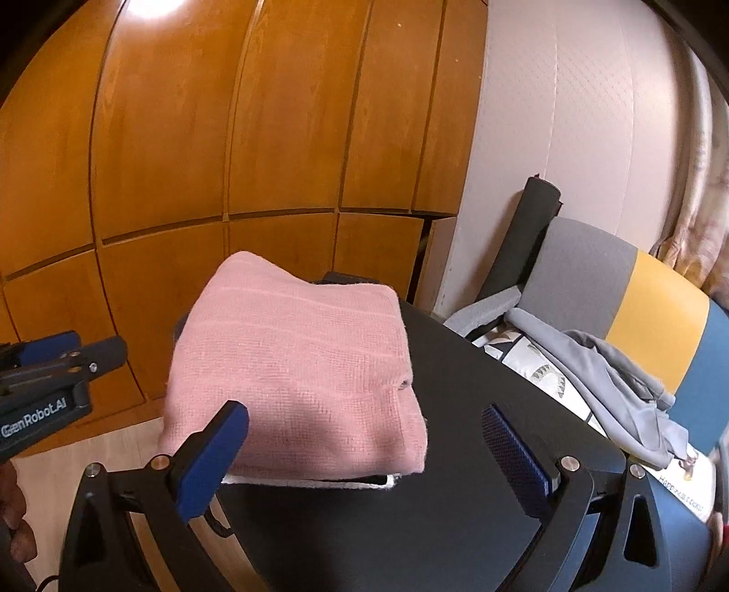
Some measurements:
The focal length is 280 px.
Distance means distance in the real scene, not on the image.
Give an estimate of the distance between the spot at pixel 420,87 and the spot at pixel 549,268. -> 0.895 m.
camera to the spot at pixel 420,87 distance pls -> 0.829 m.
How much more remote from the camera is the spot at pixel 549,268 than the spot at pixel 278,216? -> 0.120 m.
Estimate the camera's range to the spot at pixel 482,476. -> 0.326 m.
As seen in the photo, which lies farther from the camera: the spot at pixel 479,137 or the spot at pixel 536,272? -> The spot at pixel 479,137.
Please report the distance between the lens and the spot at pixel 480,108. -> 1.091 m.
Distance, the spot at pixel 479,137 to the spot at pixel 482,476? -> 1.532 m.
